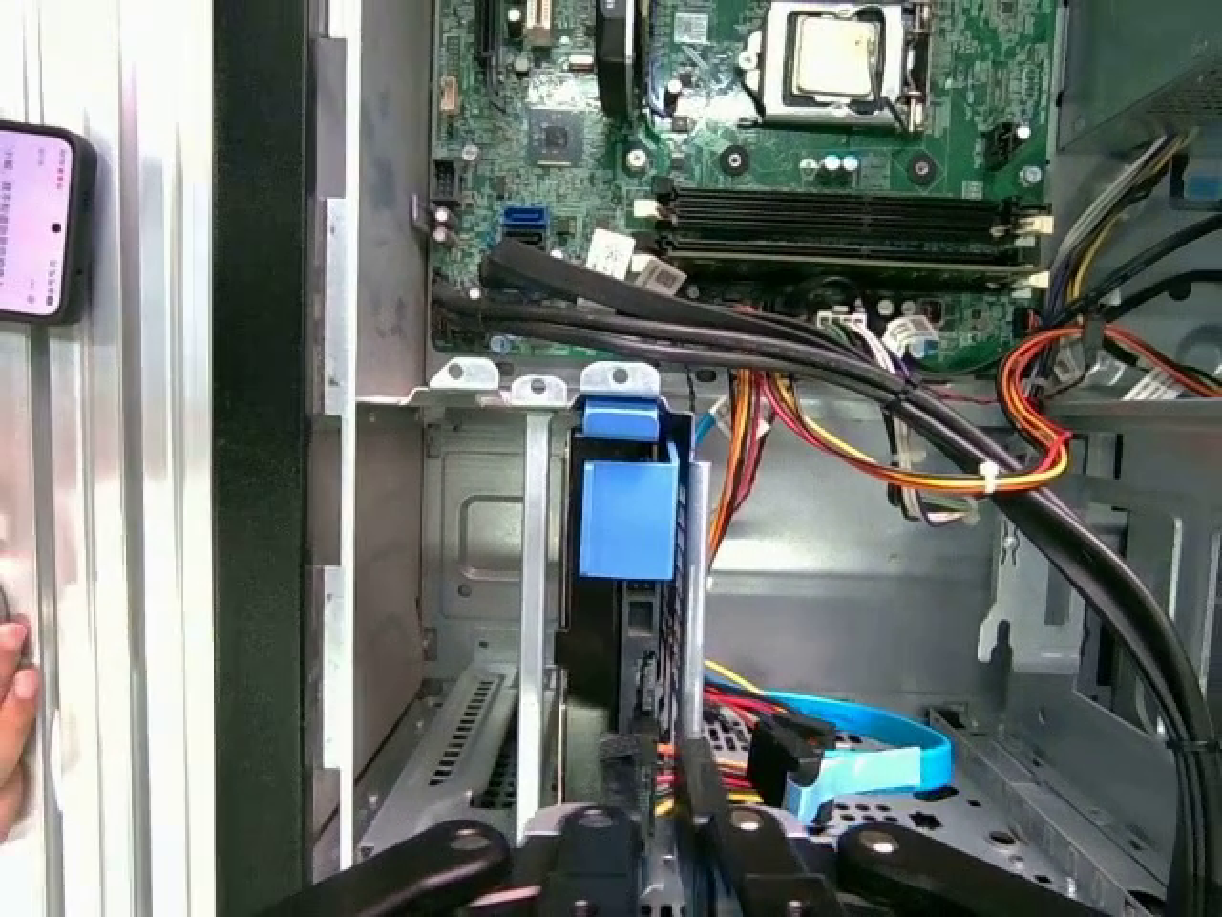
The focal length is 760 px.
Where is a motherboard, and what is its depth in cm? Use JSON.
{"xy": [833, 161], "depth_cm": 29.2}
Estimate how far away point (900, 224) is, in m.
0.294
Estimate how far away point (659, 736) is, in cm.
17.6
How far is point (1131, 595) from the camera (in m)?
0.206
